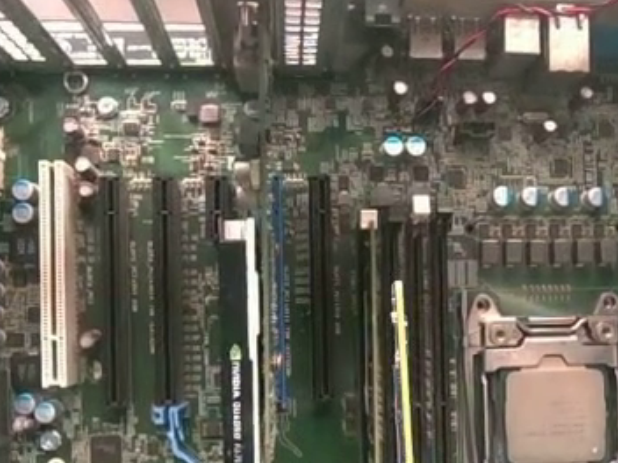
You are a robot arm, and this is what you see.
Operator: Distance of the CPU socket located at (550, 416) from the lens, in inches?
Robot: ~10.8 in
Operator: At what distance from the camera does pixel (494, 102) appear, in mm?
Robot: ~293 mm
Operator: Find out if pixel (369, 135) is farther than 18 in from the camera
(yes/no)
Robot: no
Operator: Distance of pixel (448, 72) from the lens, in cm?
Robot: ~29.1 cm
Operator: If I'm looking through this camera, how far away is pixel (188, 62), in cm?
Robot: ~28.7 cm
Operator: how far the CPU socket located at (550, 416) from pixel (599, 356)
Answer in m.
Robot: ~0.033 m
